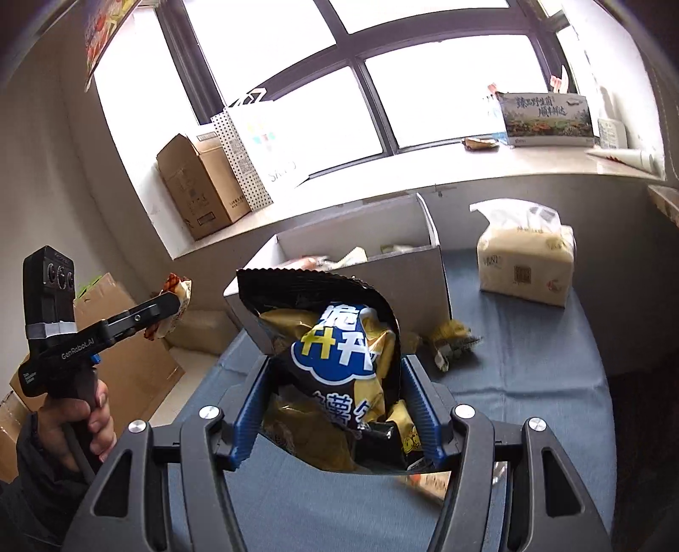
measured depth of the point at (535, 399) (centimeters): 18
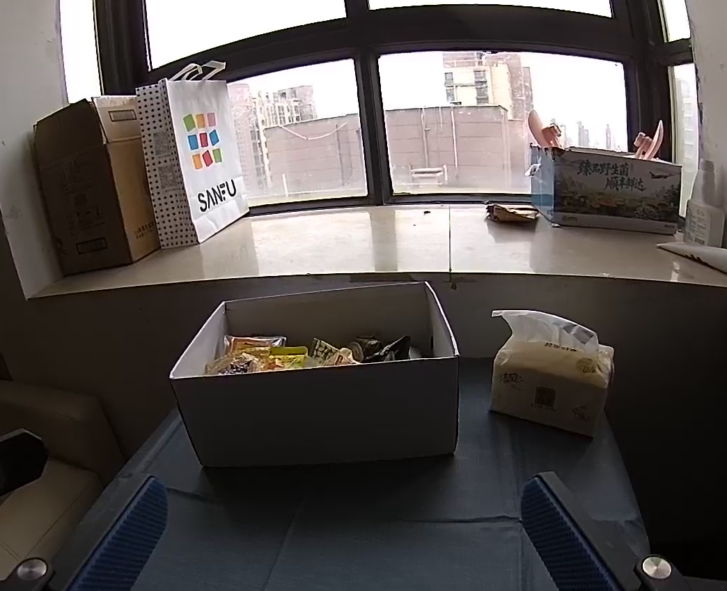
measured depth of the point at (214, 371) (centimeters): 48
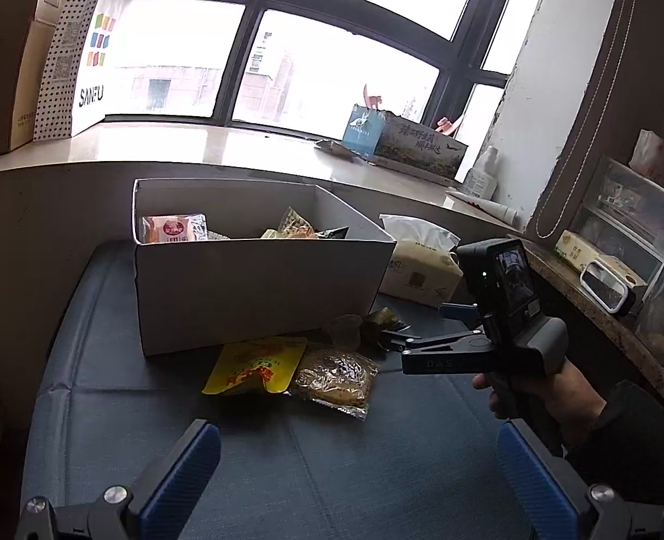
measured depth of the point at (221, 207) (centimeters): 47
